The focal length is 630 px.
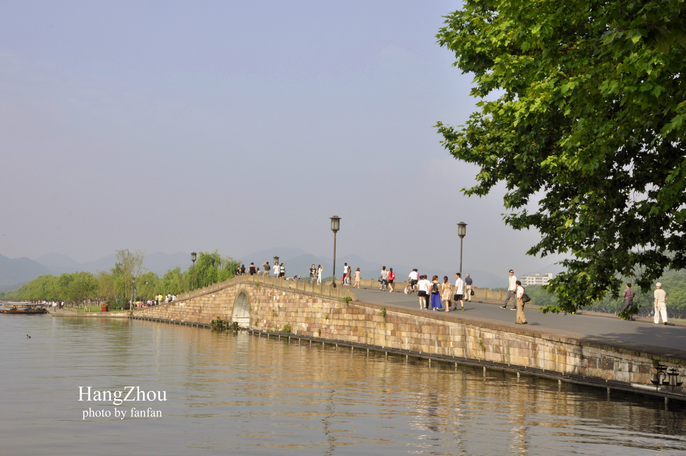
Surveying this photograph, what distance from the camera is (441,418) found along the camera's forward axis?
11.0 meters

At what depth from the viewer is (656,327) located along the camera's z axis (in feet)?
69.2

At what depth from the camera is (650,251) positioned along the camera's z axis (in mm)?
12258

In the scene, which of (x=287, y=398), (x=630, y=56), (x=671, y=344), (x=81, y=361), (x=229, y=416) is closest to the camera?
(x=630, y=56)

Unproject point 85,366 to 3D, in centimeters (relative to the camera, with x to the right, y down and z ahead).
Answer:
(-814, 437, 1994)

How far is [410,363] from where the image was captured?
20.8 m

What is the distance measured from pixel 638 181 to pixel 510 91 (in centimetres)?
296

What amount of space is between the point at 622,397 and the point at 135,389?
1088 centimetres

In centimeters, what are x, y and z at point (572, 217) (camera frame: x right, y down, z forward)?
(459, -21, 1263)

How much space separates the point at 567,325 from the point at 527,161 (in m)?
7.02

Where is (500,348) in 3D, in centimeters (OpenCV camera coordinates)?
(449, 343, 1797)

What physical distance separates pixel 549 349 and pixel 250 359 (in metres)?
10.7

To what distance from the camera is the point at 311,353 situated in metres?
24.8

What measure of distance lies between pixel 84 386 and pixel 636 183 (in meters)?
13.2

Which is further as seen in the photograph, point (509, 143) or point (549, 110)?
point (509, 143)

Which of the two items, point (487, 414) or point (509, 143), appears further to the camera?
point (509, 143)

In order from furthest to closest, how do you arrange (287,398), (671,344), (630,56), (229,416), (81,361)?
(81,361) → (671,344) → (287,398) → (229,416) → (630,56)

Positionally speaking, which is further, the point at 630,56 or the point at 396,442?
the point at 396,442

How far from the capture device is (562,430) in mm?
10156

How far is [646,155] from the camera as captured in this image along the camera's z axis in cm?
1163

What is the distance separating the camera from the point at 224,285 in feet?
154

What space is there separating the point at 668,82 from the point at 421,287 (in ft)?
58.0

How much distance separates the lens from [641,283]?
473 inches
